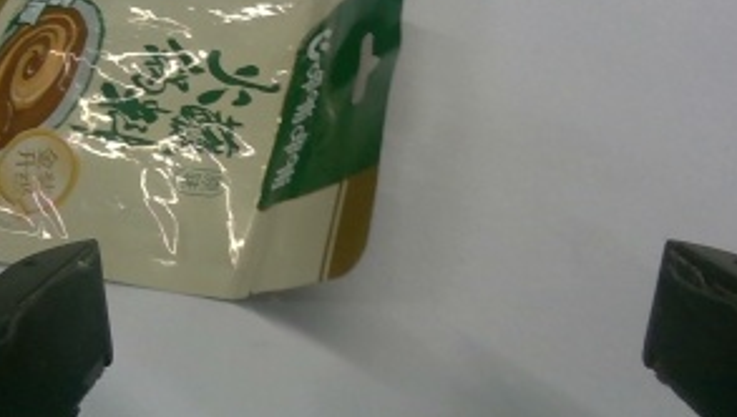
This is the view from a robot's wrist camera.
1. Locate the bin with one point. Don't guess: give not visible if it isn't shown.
not visible
